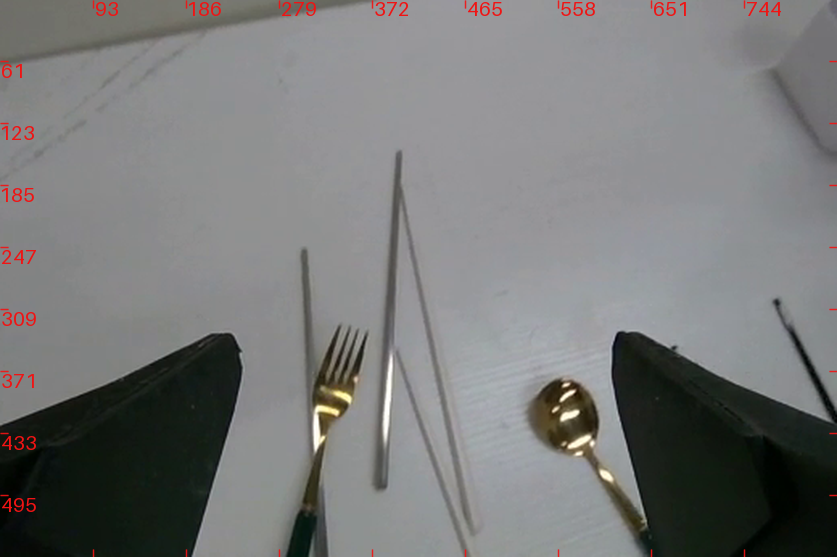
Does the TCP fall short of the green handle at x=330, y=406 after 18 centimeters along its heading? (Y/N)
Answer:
N.
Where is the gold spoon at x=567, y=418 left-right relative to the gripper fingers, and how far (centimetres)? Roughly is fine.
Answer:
That's 8 centimeters right.
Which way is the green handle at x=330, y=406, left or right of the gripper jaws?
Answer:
Looks like left.
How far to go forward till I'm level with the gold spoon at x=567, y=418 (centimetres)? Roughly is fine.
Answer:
Around 9 centimeters to go.
